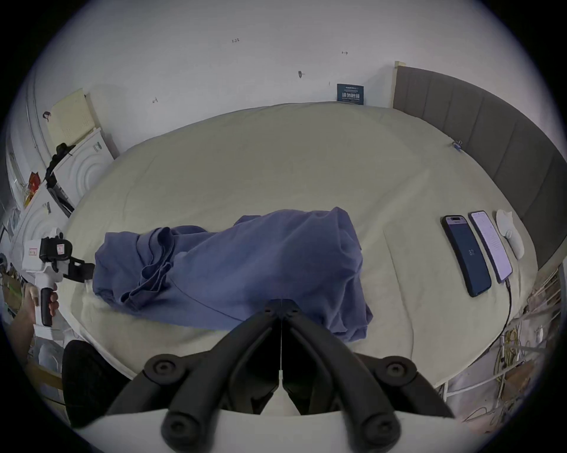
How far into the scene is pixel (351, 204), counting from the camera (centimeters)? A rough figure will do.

25

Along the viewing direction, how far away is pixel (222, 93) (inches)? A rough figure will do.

30

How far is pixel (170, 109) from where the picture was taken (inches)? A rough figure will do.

31

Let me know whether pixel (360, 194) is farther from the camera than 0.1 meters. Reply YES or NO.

YES

